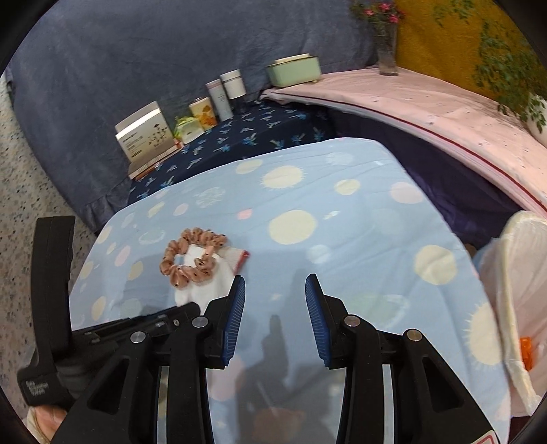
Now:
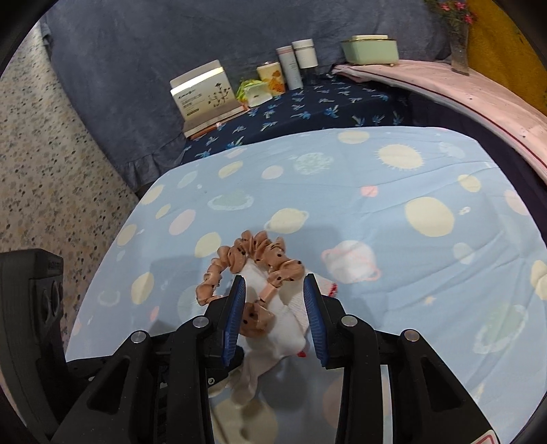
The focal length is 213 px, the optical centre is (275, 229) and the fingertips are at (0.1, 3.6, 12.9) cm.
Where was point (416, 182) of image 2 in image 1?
[289, 198]
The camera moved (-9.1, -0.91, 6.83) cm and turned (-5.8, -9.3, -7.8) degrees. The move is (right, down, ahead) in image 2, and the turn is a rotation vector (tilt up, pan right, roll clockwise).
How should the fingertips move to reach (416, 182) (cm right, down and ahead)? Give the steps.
In image 1: (289, 198)
Lens distortion: too large to triangulate
Depth by eye ≈ 19.5 cm
Right of the camera ≈ 15.9 cm
Down from the camera ≈ -5.3 cm
From the fingertips = (right, down, depth) - fingertips = (15.9, -5.3, 19.5) - (0.1, 3.6, 12.9) = (15.8, -8.9, 6.6) cm
Would closing now pinch that exact spot? no
